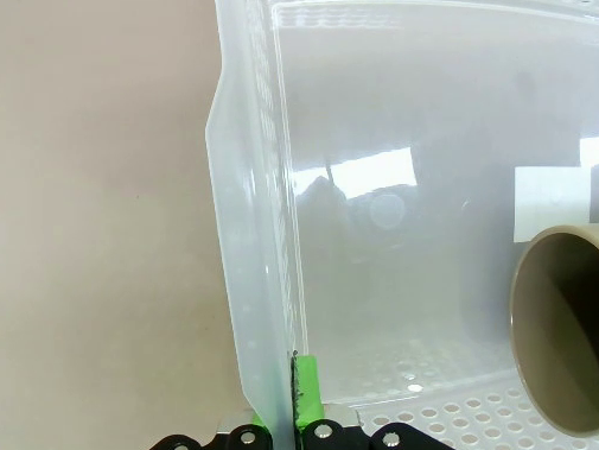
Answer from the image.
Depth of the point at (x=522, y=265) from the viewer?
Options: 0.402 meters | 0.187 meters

0.187 meters

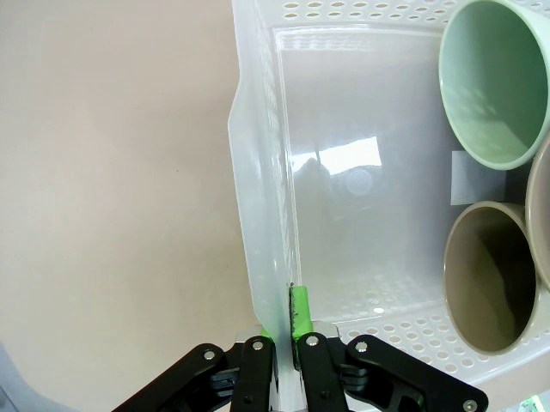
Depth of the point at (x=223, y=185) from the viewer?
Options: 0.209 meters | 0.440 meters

0.209 meters

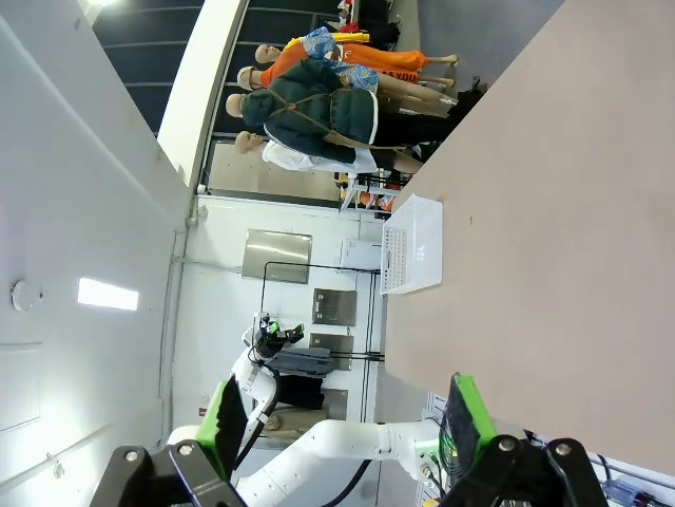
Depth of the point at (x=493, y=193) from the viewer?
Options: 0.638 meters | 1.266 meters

0.638 meters

